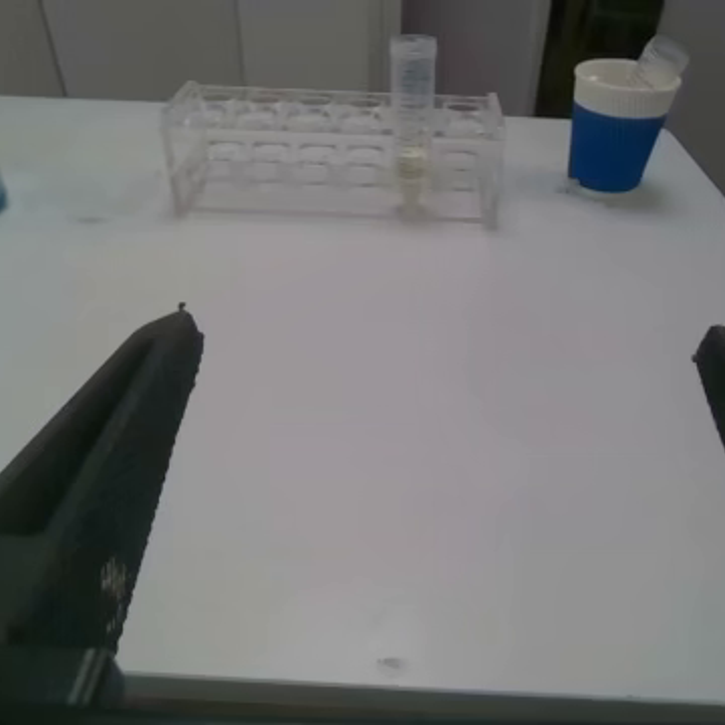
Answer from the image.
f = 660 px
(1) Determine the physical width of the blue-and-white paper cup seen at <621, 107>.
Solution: About 6.3 centimetres
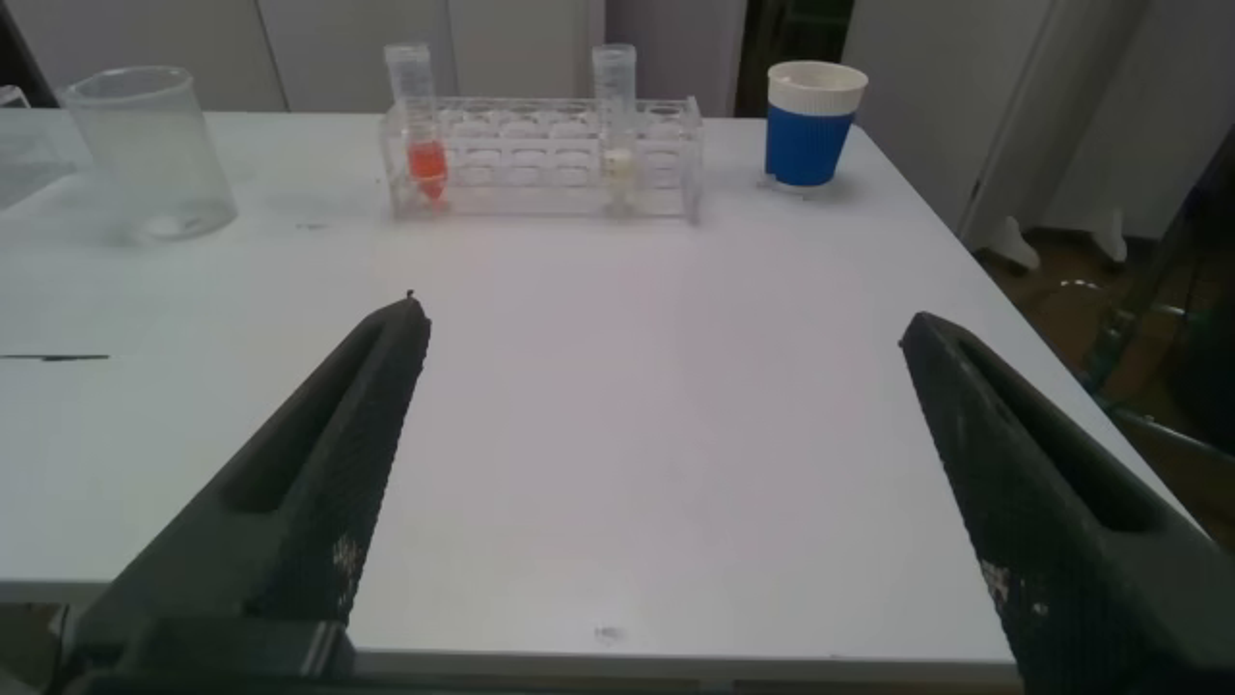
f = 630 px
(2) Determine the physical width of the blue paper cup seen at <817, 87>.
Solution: About 6.3 centimetres
